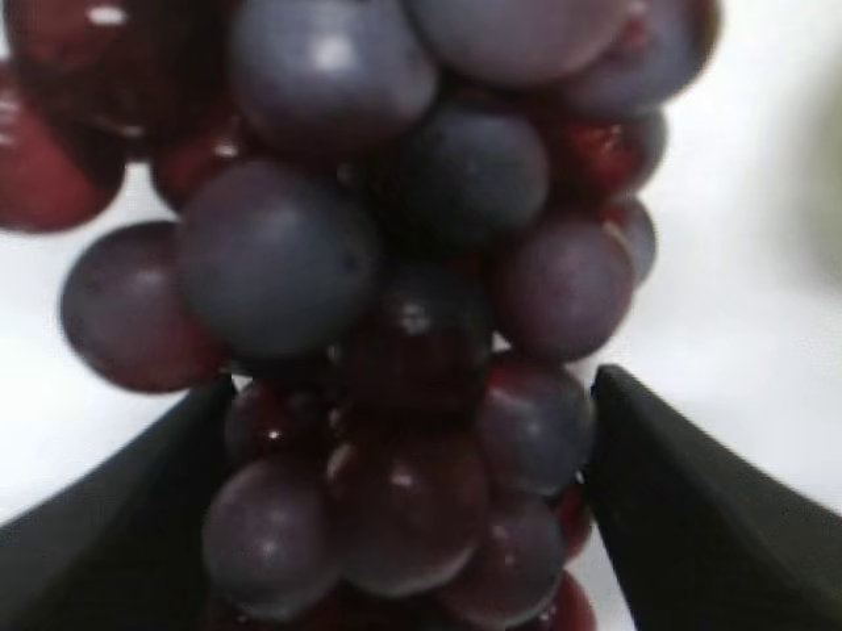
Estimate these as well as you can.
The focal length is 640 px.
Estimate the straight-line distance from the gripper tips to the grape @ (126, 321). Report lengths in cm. 6.5 cm.
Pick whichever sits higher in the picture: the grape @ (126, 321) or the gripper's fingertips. The grape @ (126, 321).
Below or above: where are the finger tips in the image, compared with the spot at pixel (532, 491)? Above.
